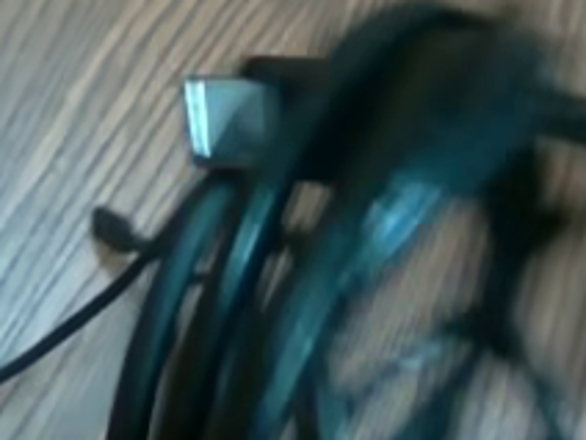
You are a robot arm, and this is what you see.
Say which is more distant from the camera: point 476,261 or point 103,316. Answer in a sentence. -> Comparing point 103,316 and point 476,261, the more distant object is point 476,261.
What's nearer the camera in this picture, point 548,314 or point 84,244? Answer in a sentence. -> Of point 548,314 and point 84,244, the shallower in depth is point 84,244.
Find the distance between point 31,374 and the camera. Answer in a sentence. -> Point 31,374 appears at a camera distance of 0.311 metres.
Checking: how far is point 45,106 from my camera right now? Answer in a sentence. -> From the viewpoint of this photo, point 45,106 is 0.334 metres away.
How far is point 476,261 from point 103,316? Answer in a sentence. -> Measured point to point, point 476,261 and point 103,316 are 0.150 metres apart.
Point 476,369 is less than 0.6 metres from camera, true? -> yes
